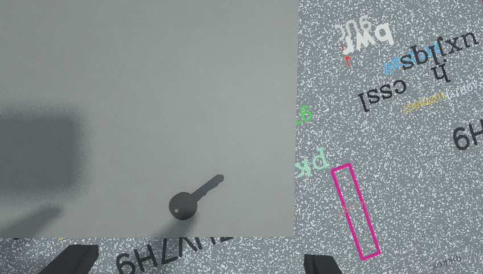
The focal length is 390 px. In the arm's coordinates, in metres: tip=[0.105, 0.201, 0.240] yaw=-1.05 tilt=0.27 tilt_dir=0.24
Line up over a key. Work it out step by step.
Key: pixel (191, 200)
Going straight down, the gripper lands at: (205, 177)
Gap right in the image ≈ -0.011 m
Gap up in the image ≈ -0.020 m
Image right, in the arm's axes = (cos(yaw), sin(yaw)) = (cos(-1.05), sin(-1.05)) = (0.498, -0.867)
Image up, in the arm's axes = (-sin(yaw), cos(yaw)) = (0.867, 0.498)
Move = gap right * image right + gap up * image up = -0.011 * (0.498, -0.867) + (-0.020) * (0.867, 0.498) = (-0.023, 0.000) m
Target = tip + move = (0.105, 0.201) + (-0.023, 0.000) = (0.082, 0.201) m
Length of the move = sqrt((-0.023)^2 + 0.000^2) = 0.023 m
Lined up before moving (within 0.02 m)? 0.023 >= 0.02, so no
